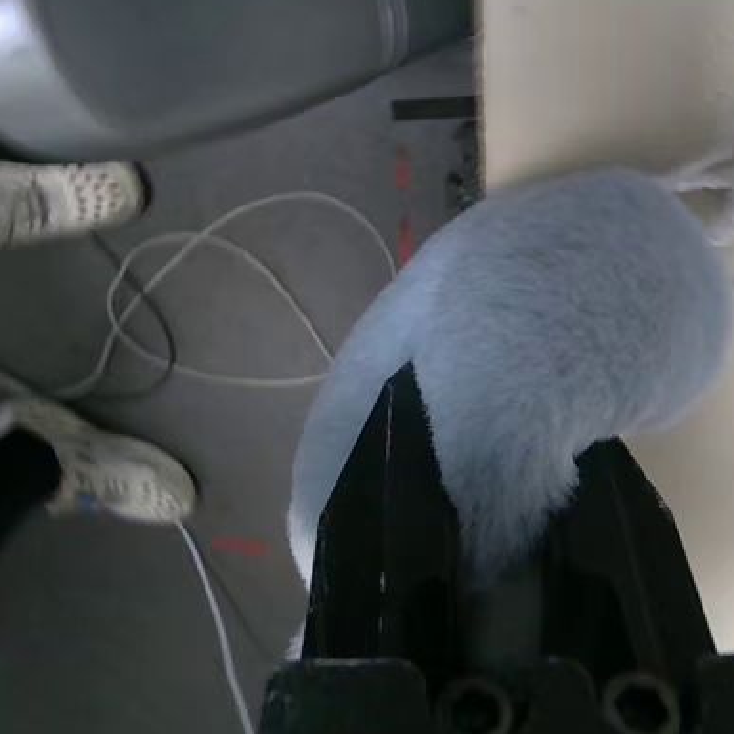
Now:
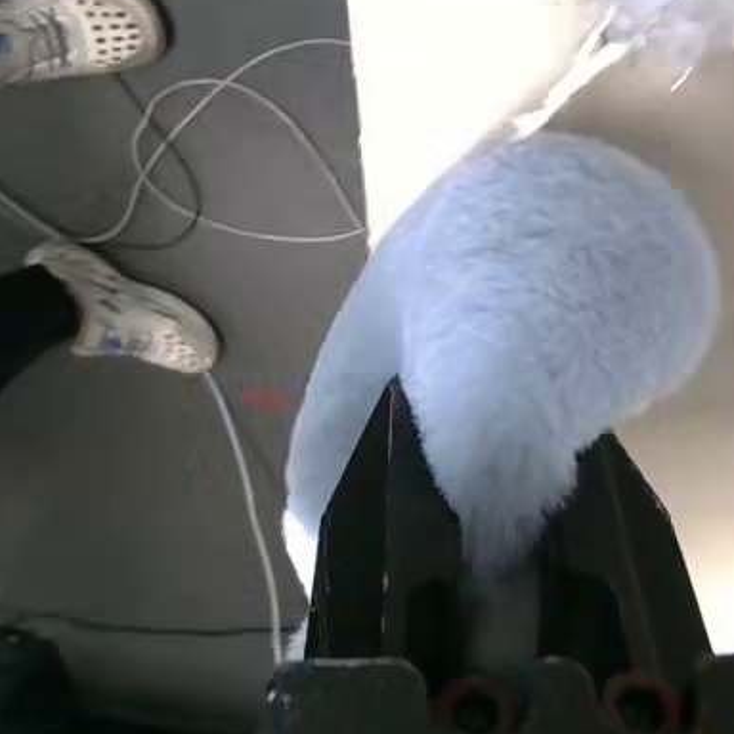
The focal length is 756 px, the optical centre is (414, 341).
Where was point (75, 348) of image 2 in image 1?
[51, 506]
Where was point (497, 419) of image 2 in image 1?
moved
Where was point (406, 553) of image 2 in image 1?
on the gripper
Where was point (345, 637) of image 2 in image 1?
on the gripper
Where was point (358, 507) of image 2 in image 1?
on the gripper
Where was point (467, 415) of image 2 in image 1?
moved
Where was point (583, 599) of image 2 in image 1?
on the gripper
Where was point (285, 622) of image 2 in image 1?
out of view
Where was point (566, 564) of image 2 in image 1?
on the gripper
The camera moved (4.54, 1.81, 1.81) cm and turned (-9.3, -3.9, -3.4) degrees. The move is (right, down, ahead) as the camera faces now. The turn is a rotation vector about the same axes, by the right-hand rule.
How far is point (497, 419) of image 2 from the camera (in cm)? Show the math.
In image 1: it moved, so can't triangulate
Depth ≈ 9.6 cm
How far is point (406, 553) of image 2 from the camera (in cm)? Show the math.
In image 1: it moves with the camera, so can't triangulate
Depth ≈ 8.5 cm
